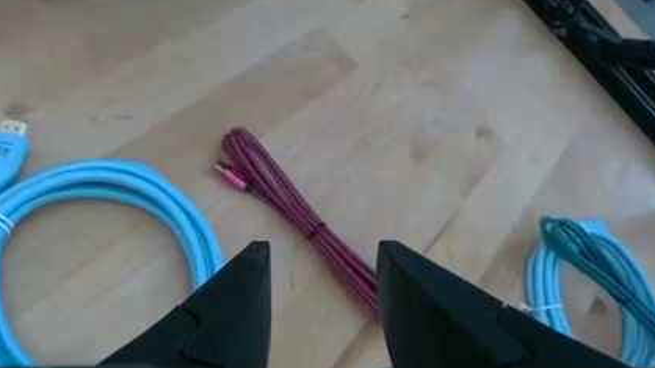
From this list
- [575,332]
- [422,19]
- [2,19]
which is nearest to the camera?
[2,19]

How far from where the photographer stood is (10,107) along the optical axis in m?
0.276

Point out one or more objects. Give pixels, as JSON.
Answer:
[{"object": "teal cable", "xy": [618, 293]}, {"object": "light blue cable", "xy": [68, 235]}, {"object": "thin maroon cable", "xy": [295, 215]}]

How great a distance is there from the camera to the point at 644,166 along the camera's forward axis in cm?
58.6

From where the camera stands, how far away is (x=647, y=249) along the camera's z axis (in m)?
0.526

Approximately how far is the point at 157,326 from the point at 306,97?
33.3 cm

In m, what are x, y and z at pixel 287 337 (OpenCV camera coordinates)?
(-0.025, 0.093, 0.309)

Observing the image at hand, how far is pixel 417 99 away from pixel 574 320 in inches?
8.73

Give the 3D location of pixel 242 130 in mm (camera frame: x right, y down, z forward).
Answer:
(-57, -35, 333)

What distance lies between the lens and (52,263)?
0.848 ft

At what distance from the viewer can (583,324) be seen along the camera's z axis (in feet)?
1.444

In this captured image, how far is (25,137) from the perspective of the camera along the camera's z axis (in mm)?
264

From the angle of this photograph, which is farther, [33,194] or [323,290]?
[323,290]

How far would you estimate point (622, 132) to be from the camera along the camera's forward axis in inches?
23.35

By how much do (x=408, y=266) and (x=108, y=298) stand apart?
0.735ft

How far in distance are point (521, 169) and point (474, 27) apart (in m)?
0.161

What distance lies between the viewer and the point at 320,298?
1.082ft

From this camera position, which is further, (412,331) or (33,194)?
(33,194)
